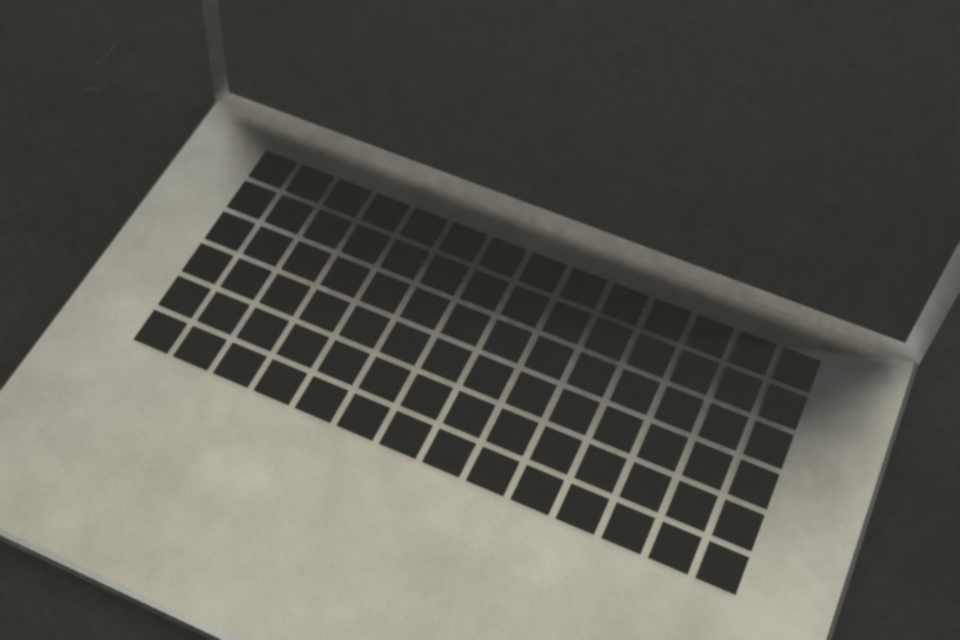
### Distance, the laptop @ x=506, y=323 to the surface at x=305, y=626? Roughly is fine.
6 inches

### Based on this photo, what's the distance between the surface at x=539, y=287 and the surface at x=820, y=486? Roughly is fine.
6 inches

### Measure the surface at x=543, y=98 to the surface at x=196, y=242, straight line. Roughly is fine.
7 inches

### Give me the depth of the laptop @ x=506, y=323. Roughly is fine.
21 inches

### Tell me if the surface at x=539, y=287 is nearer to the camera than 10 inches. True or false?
false

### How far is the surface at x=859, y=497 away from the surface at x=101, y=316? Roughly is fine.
13 inches

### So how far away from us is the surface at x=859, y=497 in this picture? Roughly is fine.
20 inches

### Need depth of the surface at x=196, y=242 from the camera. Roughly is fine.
22 inches

